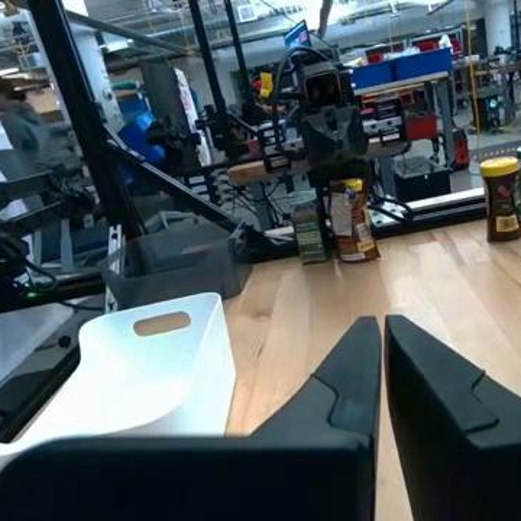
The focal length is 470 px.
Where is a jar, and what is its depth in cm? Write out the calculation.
Position in the image: (497, 168)
Edges: (499, 158), (503, 241)
Size in the image = √((503 − 499)² + (241 − 158)²) = 83 px
True size ≈ 10.6 cm
Distance = focal length × true size ÷ size in the image = 470 × 10.6 ÷ 83 = 60.0 cm
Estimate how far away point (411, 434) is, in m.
0.081
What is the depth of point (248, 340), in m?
0.493
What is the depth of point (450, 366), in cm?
7.7
